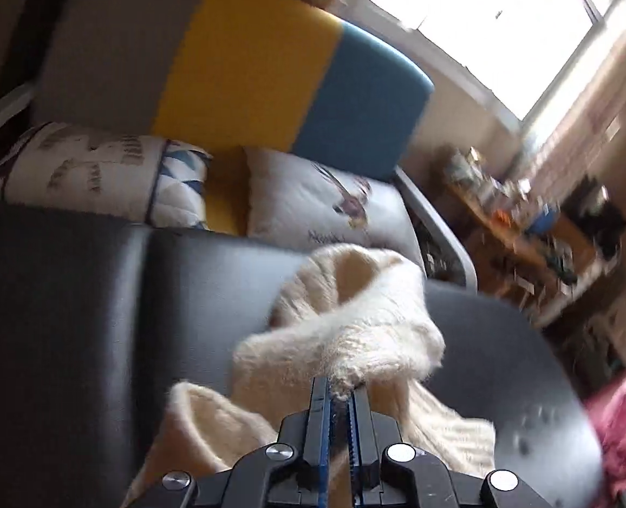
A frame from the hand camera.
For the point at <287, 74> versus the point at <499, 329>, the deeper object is the point at <287, 74>.
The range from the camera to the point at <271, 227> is 73.6 cm.
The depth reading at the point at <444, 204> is 154.8 cm.
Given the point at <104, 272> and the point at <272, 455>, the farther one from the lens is the point at <104, 272>.
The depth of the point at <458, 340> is 49.8 cm.
